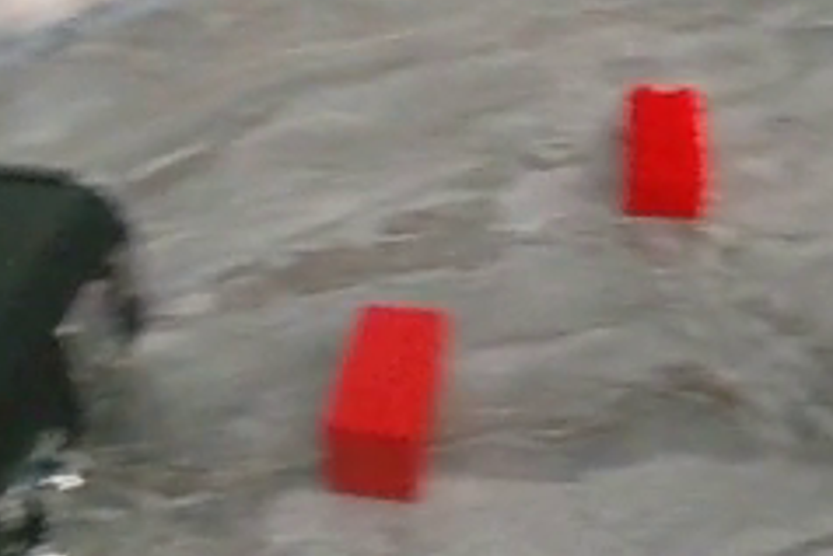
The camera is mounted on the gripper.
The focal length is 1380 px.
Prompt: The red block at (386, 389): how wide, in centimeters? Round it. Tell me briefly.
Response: Around 3 cm, I'd say.

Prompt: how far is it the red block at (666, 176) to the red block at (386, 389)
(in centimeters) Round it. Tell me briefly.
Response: Close to 17 cm.

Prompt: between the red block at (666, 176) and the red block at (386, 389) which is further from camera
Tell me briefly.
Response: The red block at (666, 176) is the farther one.

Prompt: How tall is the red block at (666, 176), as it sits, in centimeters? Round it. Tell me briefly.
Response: It's 2 cm tall.

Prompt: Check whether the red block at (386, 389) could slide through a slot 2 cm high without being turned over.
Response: nope

